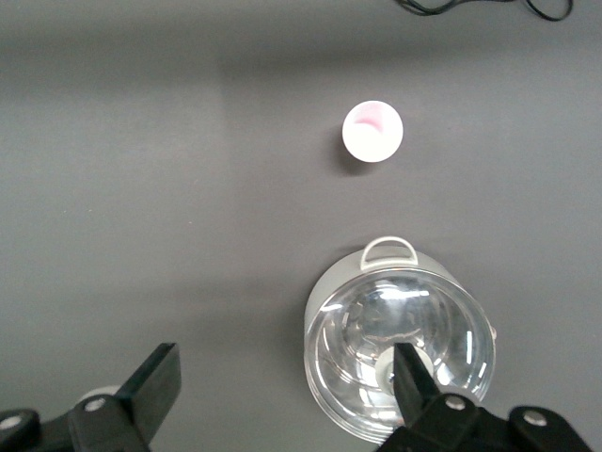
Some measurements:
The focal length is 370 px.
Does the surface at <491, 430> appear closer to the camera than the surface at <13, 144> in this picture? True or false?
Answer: True
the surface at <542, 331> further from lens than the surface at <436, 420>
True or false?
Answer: True
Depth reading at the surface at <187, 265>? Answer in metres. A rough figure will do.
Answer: About 0.59 m
